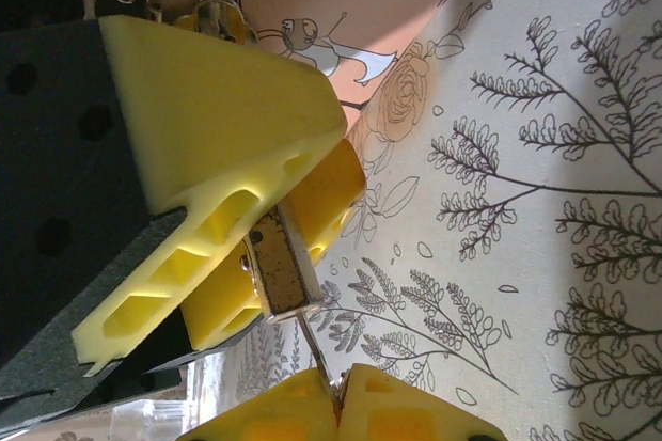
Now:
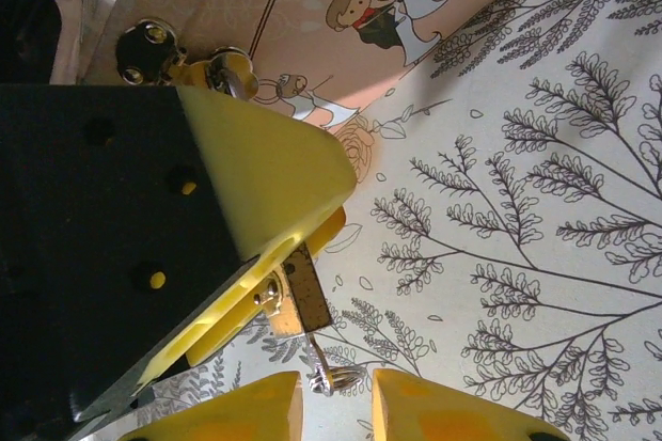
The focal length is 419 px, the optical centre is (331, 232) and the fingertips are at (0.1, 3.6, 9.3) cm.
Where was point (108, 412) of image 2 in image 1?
[51, 392]
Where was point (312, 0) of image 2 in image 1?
out of view
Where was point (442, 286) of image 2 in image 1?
[516, 242]
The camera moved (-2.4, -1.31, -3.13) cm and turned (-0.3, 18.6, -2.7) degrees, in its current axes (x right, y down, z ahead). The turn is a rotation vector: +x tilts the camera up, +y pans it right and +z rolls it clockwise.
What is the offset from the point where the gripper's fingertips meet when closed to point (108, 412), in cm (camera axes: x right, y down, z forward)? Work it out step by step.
In image 1: (51, 392)
Lens distortion: small
With the camera's turn undone = (51, 392) rotated by (0.3, -18.6, 2.7) degrees = (-223, 425)
Disparity in x = -223 - 108 = -331 px
Pixels from centre = -223 - 331 = -554 px
Depth = (focal length * move right - pixels from centre * move ahead) / disparity = (419 * (-2.4) - (-554) * (-3.13)) / (-331) = (-1005.6 - 1734.02) / (-331) = -2739.62 / (-331) = 8.3 cm
Right of the camera = (x - centre x) * depth / focal length = (108 - 331) * 8.3 / 419 = -4.4 cm
Down from the camera = (y - centre y) * depth / focal length = (412 - 232) * 8.3 / 419 = 3.6 cm
From the fingertips = (right, down, depth) - fingertips = (-4.4, 3.6, 8.3) - (0.1, 3.6, 9.3) = (-4.5, 0.0, -1.0) cm
If I closed now, would that point be between the fingertips? maybe
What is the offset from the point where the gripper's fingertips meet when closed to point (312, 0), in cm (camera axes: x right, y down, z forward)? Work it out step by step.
In image 1: out of view, so can't triangulate
Depth ~ 10.4 cm
Right of the camera = (x - centre x) * depth / focal length = (312 - 331) * 10.4 / 419 = -0.5 cm
Down from the camera = (y - centre y) * depth / focal length = (0 - 232) * 10.4 / 419 = -5.8 cm
From the fingertips = (right, down, depth) - fingertips = (-0.5, -5.8, 10.4) - (0.1, 3.6, 9.3) = (-0.6, -9.4, 1.1) cm
If I closed now, would that point be between the fingertips? no
